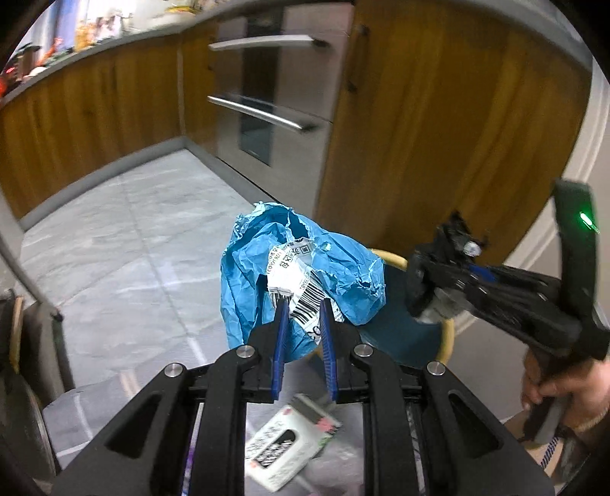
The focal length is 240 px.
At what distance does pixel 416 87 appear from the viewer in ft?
0.953

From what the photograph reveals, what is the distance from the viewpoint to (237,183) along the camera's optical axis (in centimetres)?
92.1

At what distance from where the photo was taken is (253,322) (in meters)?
0.127

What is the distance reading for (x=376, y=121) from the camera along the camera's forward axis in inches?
15.06

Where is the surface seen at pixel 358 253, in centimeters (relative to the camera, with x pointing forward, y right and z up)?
(17.1, 4.2, -0.2)

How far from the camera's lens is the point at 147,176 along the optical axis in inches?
39.59

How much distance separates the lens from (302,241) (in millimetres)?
156

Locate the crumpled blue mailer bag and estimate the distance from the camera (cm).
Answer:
[301, 275], 13.4 cm

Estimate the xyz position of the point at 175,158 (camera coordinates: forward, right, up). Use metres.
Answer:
(1.156, -0.742, 0.540)

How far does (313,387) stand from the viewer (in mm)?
273

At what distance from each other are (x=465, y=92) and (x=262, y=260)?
1.262 ft

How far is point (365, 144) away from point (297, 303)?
0.411 meters

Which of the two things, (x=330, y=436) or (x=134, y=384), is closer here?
(x=330, y=436)

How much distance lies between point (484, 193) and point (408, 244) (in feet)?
0.666

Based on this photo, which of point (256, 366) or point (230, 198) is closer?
point (256, 366)

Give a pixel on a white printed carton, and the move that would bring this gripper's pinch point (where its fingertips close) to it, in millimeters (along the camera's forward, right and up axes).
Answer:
(294, 443), offset (75, -9, -191)

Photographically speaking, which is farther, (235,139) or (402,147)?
(235,139)

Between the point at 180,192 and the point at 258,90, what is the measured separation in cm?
58.7

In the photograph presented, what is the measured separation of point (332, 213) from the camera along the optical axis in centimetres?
59.2

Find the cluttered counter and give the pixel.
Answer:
[76,50]
